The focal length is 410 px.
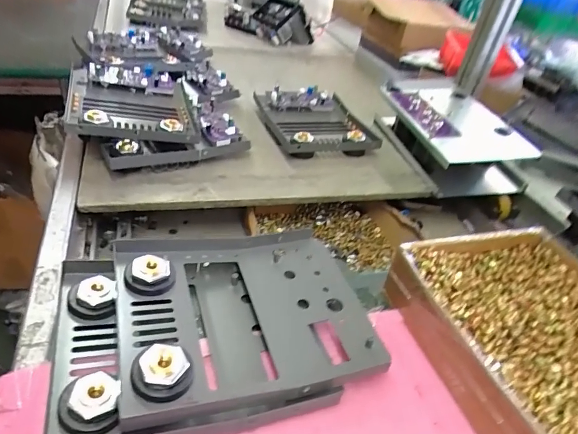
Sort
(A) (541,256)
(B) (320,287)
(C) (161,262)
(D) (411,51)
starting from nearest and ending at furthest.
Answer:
(C) (161,262)
(B) (320,287)
(A) (541,256)
(D) (411,51)

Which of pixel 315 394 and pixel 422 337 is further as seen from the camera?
pixel 422 337

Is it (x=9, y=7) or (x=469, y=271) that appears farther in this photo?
(x=9, y=7)

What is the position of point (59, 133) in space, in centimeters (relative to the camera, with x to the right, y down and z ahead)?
(-34.1, -12.5, 61.1)

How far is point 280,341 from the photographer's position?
32.5cm

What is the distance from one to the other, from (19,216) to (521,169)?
1.065 meters

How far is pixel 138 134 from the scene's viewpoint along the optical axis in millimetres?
500

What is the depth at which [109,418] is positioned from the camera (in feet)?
0.788

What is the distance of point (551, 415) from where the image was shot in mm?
265

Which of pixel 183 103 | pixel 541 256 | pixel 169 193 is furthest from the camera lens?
pixel 183 103

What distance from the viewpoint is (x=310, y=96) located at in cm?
70.2

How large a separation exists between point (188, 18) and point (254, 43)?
17.8 cm

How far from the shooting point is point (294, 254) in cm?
38.7

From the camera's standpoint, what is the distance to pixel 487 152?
555 millimetres

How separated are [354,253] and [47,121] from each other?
0.488 meters

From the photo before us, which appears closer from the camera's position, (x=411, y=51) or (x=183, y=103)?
(x=183, y=103)

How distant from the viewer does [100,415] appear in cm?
23.9

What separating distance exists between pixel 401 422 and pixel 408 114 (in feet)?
1.504

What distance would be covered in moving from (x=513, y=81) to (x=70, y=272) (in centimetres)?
81.9

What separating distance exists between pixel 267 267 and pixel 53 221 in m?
0.223

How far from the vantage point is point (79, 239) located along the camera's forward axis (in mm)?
446

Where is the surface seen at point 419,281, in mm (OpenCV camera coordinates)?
(106, 53, 336)

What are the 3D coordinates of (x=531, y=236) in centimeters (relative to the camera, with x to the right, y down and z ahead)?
(24.1, 1.9, 40.8)
